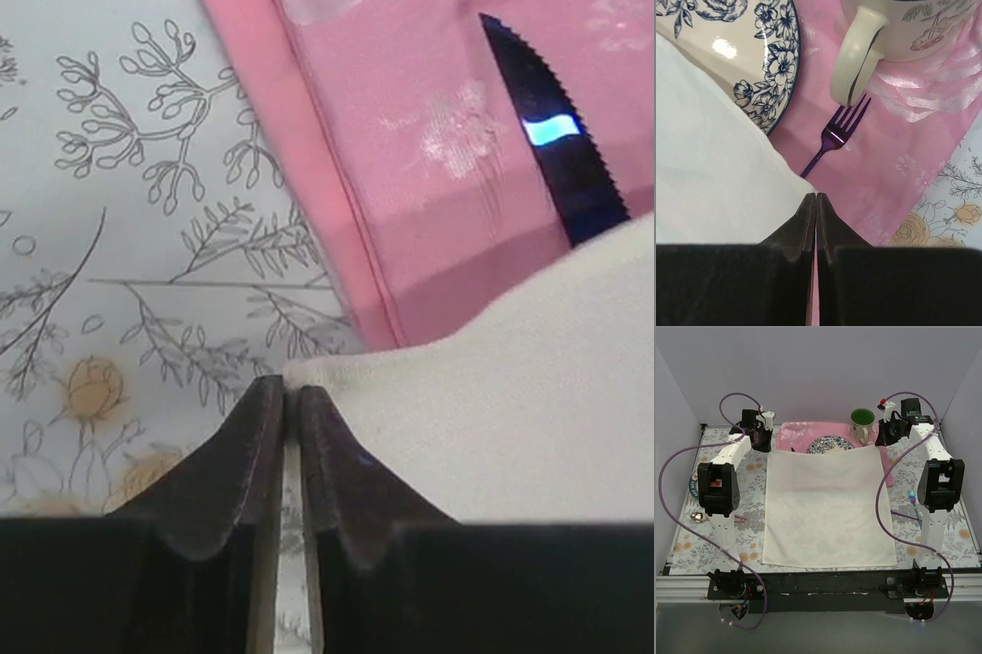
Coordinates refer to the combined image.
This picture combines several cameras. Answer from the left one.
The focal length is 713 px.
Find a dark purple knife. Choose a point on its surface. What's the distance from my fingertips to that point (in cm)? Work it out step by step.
Where the fingertips would meet: at (290, 400), depth ~ 14.9 cm
Dark purple knife: at (557, 145), depth ~ 20.4 cm
Ahead = object depth - fingertip depth = 20.4 - 14.9 = 5.5 cm
Right of the fingertips ~ 7.6 cm
Down from the fingertips ~ -6.6 cm
Distance = sqrt(ahead**2 + right**2 + down**2) = sqrt(5.5**2 + 7.6**2 + (-6.6)**2) = 11.5 cm
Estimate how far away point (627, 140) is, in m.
0.204
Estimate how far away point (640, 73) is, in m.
0.201
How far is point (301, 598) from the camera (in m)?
0.228
